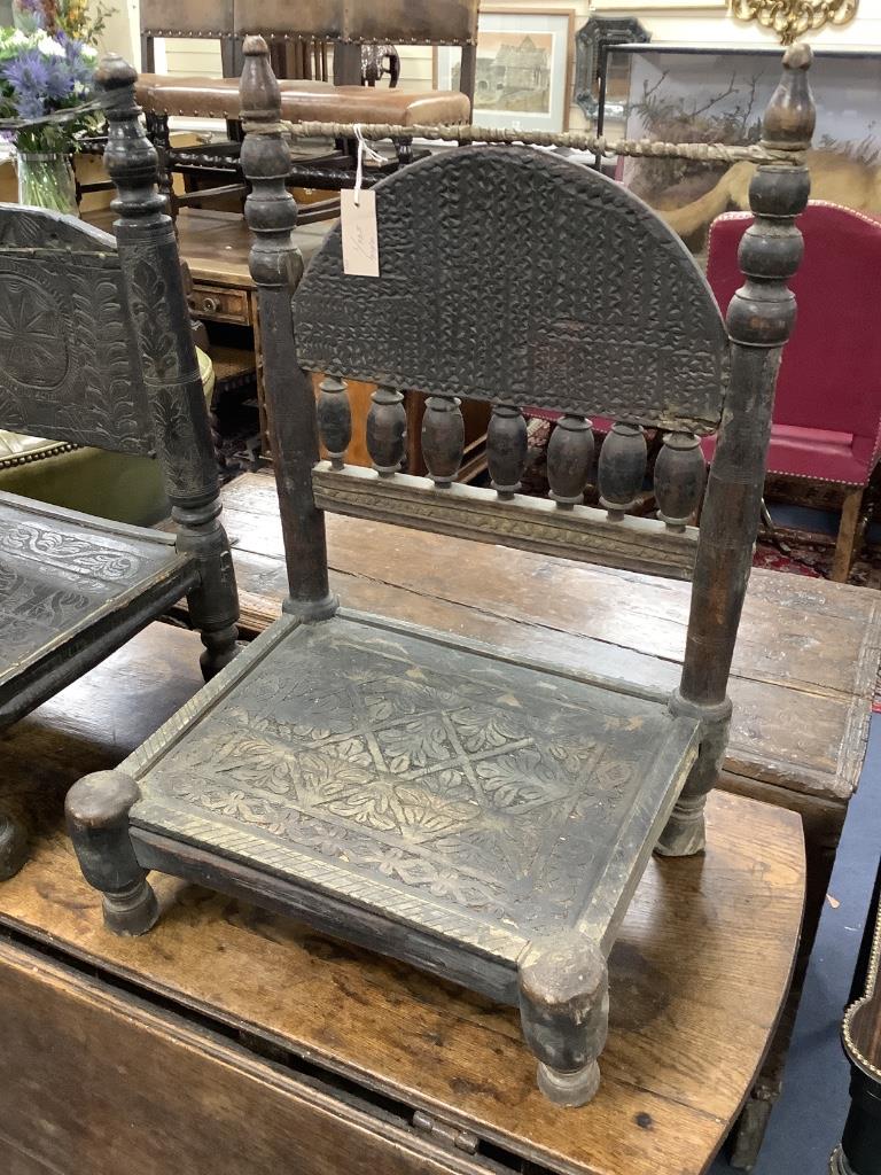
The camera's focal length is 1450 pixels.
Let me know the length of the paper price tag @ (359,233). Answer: Roughly 72 mm
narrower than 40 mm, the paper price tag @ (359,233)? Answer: Yes
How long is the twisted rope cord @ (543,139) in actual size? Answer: Roughly 422 mm
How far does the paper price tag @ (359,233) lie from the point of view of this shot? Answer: Roughly 1165 mm
